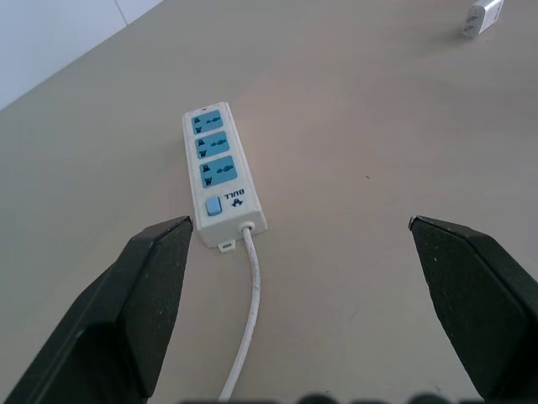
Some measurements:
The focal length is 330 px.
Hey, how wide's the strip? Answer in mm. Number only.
50
